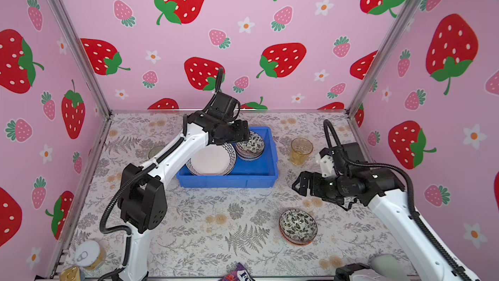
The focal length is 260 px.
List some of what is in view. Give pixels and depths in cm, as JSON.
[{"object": "tin can", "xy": [89, 255], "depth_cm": 78.1}, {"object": "amber glass cup", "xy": [298, 152], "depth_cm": 99.1}]
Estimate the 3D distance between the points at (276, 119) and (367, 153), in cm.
42.4
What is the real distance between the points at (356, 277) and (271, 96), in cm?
79.7
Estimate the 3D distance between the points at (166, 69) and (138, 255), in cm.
76.2
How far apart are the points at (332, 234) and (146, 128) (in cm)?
86.1
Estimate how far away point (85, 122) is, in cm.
108.1
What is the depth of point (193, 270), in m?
0.804
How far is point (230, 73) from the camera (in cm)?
112.3
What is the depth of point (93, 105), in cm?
118.9
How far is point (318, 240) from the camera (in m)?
0.861
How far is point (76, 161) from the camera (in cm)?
102.2
